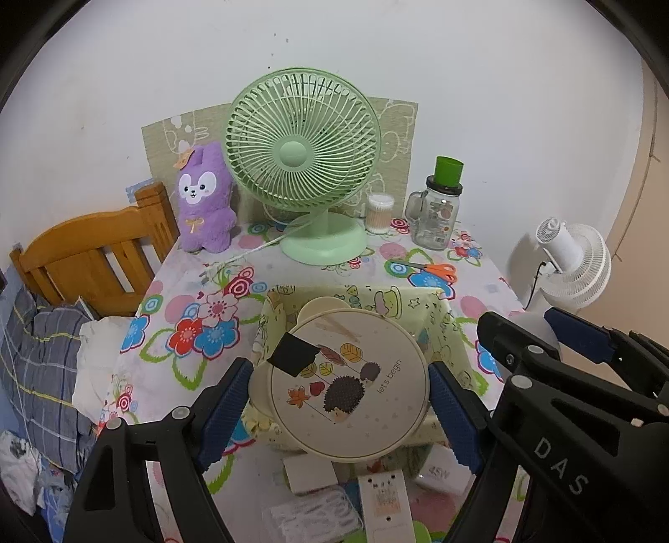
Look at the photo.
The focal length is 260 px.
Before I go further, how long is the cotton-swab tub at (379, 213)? It's 9 centimetres long.
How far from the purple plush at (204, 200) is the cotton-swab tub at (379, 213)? The distance is about 35 centimetres.
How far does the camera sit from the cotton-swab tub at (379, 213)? Estimated at 50 centimetres.
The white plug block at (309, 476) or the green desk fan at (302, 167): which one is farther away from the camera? The green desk fan, I'd say.
